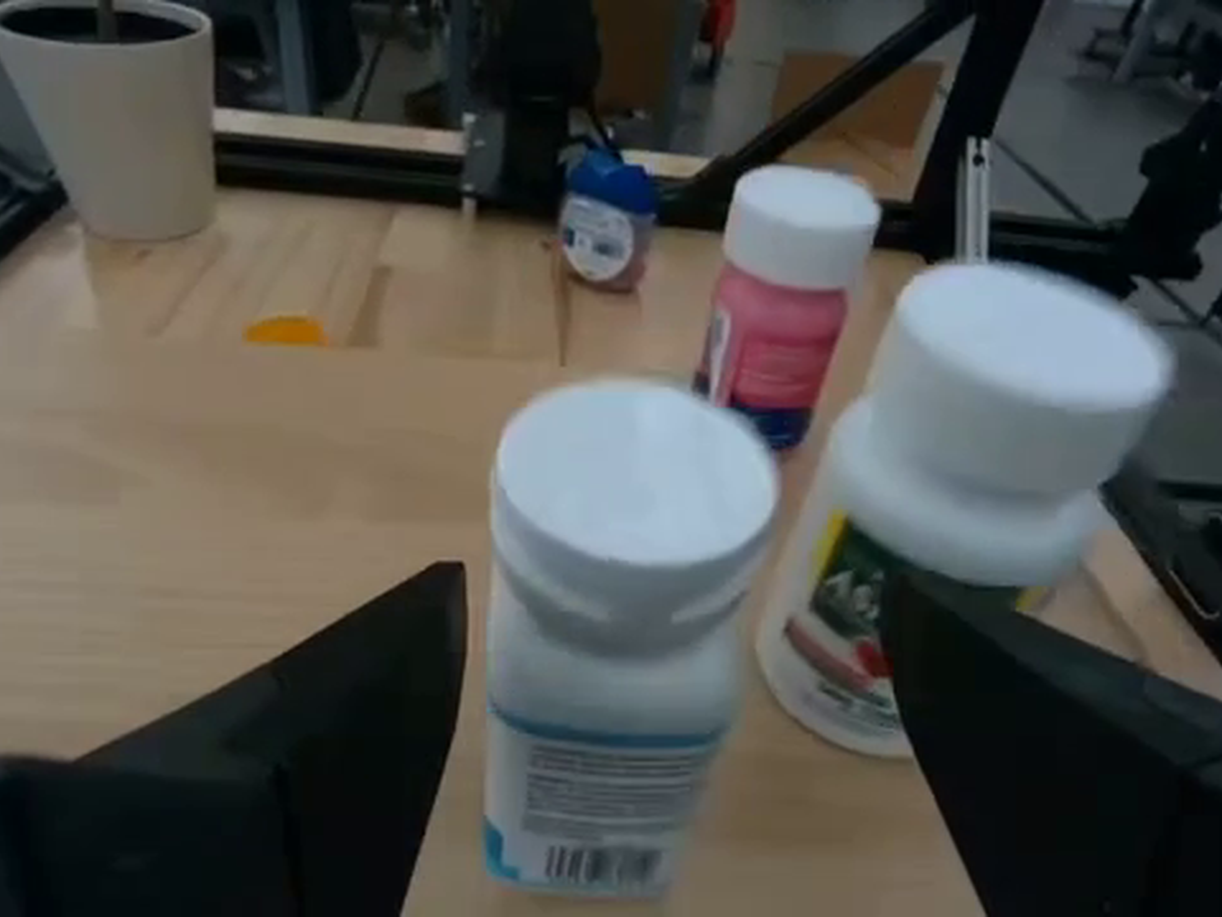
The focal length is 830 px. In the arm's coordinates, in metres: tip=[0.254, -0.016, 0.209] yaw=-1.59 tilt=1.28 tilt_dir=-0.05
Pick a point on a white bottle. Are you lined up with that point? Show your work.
White bottle: at (1001, 416)
Where the gripper would land if it went straight down: (689, 609)
Gap right in the image: about 0.049 m
Gap up in the image: about 0.032 m
Image right, in the arm's axes = (cos(yaw), sin(yaw)) = (cos(-1.59), sin(-1.59)) = (-0.019, -1.000)
Image up, in the arm's axes = (-sin(yaw), cos(yaw)) = (1.000, -0.019)
Move = gap right * image right + gap up * image up = 0.049 * (-0.019, -1.000) + 0.032 * (1.000, -0.019) = (0.031, -0.050) m
Target = tip + move = (0.254, -0.016) + (0.031, -0.050) = (0.285, -0.066) m
Length of the move = sqrt(0.031^2 + (-0.050)^2) = 0.059 m
Lined up (within 0.02 m)? 0.059 >= 0.02, so no
